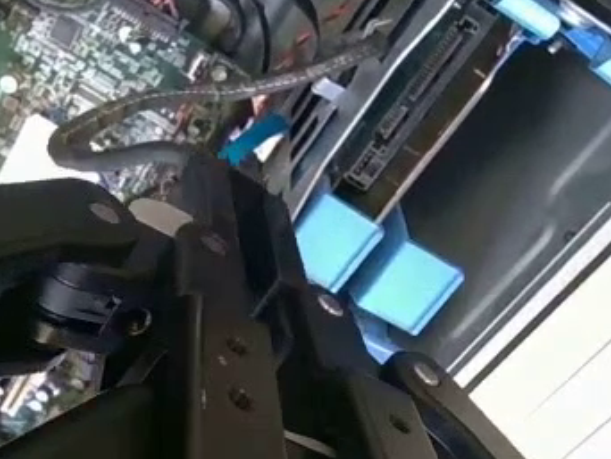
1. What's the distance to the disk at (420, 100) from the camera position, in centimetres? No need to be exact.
20
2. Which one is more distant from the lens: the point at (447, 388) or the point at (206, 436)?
point at (447, 388)
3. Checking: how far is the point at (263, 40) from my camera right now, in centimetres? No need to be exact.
32
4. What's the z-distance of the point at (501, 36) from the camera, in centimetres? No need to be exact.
19
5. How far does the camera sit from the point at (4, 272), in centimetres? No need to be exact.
9
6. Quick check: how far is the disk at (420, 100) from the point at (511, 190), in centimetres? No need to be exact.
7
